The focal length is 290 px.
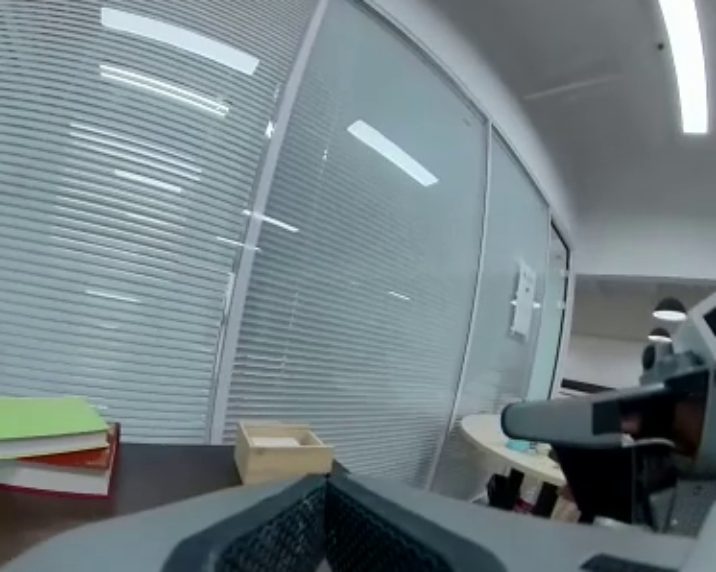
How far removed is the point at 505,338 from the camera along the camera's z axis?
1.652m

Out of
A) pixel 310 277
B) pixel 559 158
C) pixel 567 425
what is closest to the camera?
pixel 567 425

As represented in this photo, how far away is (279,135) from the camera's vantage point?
0.764m

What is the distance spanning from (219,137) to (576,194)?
3.957 meters

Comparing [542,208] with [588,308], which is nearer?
[542,208]

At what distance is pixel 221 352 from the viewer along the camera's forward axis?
648 millimetres

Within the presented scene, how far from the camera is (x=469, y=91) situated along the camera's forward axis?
1431 mm

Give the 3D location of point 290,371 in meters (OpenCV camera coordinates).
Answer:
(-0.189, 0.239, 0.775)

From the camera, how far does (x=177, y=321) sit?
0.596 m

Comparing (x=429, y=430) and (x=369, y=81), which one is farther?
(x=429, y=430)

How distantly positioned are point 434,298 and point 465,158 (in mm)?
738

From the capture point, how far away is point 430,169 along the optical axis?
1.197 m

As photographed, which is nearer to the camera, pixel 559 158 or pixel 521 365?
pixel 521 365

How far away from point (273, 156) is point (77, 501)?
842 millimetres

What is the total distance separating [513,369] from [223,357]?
71.14 inches

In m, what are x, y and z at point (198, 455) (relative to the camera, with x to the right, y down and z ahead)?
(-0.306, 0.322, 0.444)

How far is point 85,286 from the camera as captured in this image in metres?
0.467

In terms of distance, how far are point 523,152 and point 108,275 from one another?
8.043 ft

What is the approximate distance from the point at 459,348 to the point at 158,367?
3.993 ft

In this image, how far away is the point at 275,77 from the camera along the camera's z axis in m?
0.767

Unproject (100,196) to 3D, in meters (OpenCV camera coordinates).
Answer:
(-0.546, -0.219, 0.491)

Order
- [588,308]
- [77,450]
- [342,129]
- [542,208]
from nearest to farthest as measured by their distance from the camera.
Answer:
[77,450] → [342,129] → [542,208] → [588,308]

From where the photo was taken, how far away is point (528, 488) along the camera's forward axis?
1369mm
